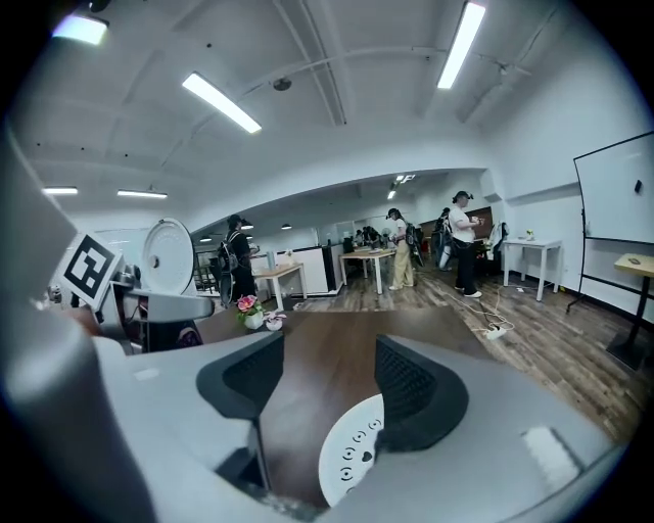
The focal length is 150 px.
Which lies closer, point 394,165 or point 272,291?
point 394,165

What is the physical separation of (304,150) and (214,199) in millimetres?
2613

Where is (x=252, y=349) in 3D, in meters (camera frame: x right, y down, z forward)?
(-0.037, 0.044, 0.064)

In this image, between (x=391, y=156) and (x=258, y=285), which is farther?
(x=258, y=285)

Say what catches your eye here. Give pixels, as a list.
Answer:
- steamer tray (354, 455)

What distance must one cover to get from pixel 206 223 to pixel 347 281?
404.7 centimetres

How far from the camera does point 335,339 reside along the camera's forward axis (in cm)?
45.5

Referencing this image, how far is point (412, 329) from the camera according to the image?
16.84 inches

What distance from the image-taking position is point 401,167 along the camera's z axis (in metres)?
2.318

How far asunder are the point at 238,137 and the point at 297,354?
3904 mm

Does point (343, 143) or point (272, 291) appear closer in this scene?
point (343, 143)

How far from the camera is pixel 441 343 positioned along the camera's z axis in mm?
330

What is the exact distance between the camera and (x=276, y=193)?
2905mm

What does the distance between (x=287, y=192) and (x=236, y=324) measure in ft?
9.130

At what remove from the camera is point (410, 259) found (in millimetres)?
2672

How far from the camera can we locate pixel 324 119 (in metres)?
2.343

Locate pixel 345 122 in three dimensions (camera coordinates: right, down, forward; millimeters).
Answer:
(296, -2599, 2336)

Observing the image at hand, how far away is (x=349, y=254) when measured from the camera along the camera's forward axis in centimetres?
340.7
